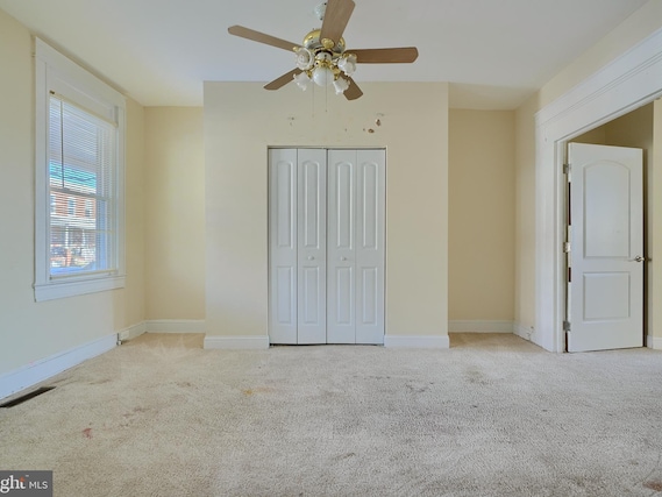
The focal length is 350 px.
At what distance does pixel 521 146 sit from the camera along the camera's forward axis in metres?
3.98

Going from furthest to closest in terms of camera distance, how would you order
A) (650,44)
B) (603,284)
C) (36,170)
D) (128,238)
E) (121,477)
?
1. (128,238)
2. (603,284)
3. (36,170)
4. (650,44)
5. (121,477)

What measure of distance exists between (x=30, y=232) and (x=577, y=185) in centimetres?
482

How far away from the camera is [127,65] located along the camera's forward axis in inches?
130

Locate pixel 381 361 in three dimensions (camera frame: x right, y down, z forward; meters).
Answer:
(0.46, 1.03, 3.14)

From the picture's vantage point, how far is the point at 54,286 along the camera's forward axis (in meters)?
2.98

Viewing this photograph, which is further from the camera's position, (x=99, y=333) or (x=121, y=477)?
(x=99, y=333)

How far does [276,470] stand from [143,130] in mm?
4107

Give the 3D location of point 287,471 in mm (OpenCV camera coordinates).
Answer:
(-197, 1034, 1610)

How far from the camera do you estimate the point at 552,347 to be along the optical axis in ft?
11.0

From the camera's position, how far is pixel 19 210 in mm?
2706

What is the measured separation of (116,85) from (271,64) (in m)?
1.78

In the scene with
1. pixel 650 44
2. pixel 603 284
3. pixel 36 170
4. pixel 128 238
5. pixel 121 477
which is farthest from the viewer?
pixel 128 238

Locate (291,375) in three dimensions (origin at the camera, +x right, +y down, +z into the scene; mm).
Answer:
(-317, 1030, 2826)

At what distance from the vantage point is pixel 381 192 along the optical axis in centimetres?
359

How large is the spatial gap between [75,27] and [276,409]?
320 cm

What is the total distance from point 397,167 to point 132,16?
2491 millimetres

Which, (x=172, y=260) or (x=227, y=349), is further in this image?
(x=172, y=260)

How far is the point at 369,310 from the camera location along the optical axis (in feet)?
11.9

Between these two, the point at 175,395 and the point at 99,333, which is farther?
the point at 99,333

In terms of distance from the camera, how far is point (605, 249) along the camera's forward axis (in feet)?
11.1

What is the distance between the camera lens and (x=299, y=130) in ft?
11.7

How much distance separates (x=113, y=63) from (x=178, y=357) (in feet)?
9.16
